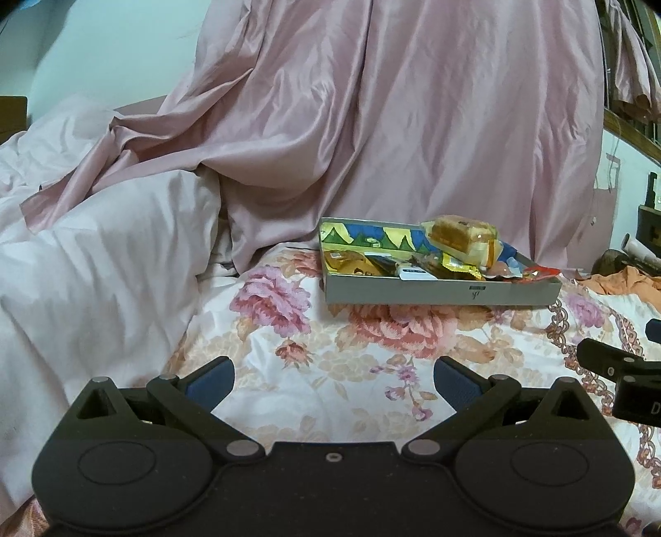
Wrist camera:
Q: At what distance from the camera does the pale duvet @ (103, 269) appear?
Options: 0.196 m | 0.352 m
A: 0.196 m
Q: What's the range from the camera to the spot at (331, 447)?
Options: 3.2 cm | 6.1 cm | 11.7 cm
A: 6.1 cm
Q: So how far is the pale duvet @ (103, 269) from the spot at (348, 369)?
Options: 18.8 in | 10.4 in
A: 10.4 in
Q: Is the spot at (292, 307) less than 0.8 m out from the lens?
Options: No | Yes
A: Yes
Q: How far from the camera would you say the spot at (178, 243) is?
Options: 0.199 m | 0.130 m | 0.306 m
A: 0.306 m
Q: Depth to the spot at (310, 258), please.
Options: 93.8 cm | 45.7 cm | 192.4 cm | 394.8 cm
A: 45.7 cm
